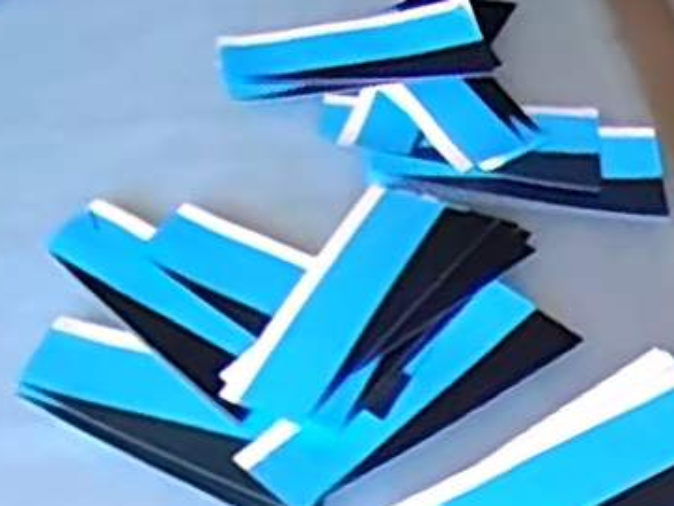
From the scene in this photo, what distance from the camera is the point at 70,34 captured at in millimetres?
513

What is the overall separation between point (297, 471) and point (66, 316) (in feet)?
0.321

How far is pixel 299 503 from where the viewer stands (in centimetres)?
35.6

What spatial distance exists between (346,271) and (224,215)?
5.3 centimetres

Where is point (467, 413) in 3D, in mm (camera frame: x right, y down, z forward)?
(38, 46, 372)

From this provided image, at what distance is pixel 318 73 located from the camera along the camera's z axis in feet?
1.577

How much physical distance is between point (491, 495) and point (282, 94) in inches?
7.26

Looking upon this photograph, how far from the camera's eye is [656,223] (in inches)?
16.51

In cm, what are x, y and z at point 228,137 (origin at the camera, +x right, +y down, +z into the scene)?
(-3.9, -4.2, 46.6)

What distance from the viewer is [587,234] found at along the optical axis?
41.6 cm

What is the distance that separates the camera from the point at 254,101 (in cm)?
47.5

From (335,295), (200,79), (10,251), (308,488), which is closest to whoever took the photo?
(308,488)

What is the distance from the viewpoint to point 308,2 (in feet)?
1.687

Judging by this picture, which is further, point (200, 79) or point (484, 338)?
point (200, 79)

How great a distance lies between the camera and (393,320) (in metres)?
0.393

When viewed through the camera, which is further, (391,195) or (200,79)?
(200,79)

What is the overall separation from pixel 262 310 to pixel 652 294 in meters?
0.122

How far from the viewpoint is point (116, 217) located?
435mm

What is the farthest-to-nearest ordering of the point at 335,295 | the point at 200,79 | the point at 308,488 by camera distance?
the point at 200,79 → the point at 335,295 → the point at 308,488

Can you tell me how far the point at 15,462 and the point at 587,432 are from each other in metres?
0.165

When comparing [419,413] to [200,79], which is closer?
[419,413]

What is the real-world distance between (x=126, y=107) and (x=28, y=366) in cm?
13.3

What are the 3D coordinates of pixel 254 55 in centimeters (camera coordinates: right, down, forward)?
(-3.1, -7.6, 48.7)
